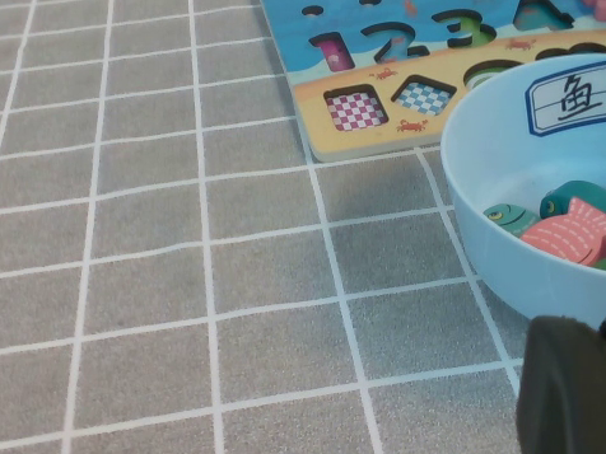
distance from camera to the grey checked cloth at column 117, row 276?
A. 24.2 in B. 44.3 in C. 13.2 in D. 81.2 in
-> C
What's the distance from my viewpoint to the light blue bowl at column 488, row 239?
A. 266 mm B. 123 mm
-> A
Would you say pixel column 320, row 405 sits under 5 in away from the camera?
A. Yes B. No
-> B
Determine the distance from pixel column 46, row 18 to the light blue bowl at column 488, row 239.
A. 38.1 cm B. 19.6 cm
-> A
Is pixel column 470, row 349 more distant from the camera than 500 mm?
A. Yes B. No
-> B
